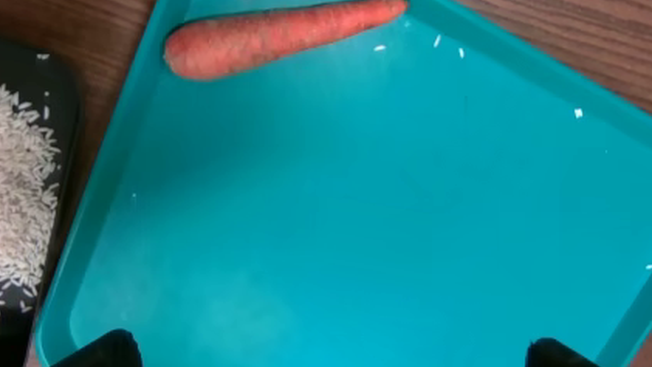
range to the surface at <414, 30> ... 286 mm
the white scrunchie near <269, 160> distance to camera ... not in the image
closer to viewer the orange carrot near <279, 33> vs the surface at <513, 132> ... the orange carrot near <279, 33>
